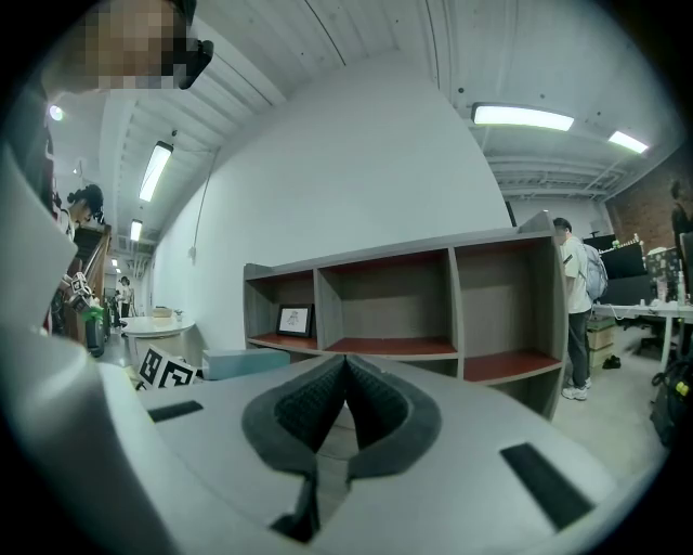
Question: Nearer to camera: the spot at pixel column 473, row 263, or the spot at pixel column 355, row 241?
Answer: Comparing how far the spot at pixel column 473, row 263 and the spot at pixel column 355, row 241 are from the camera, the nearer is the spot at pixel column 473, row 263.

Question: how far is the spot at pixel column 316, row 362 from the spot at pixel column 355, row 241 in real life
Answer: The Euclidean distance from the spot at pixel column 355, row 241 to the spot at pixel column 316, row 362 measures 458 millimetres.

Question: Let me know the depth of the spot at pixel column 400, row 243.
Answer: From the viewpoint of this photo, the spot at pixel column 400, row 243 is 458 millimetres away.

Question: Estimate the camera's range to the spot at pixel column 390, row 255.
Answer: Along the camera's viewing axis, the spot at pixel column 390, row 255 is 338 millimetres out.

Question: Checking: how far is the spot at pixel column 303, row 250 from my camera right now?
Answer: Along the camera's viewing axis, the spot at pixel column 303, row 250 is 599 millimetres out.

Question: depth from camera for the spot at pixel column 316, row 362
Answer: From the viewpoint of this photo, the spot at pixel column 316, row 362 is 94 millimetres away.

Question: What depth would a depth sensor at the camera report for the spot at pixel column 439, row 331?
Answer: The range from the camera to the spot at pixel column 439, row 331 is 380 millimetres.

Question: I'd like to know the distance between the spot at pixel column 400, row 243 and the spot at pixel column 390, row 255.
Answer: The Euclidean distance from the spot at pixel column 400, row 243 to the spot at pixel column 390, row 255 measures 144 millimetres.

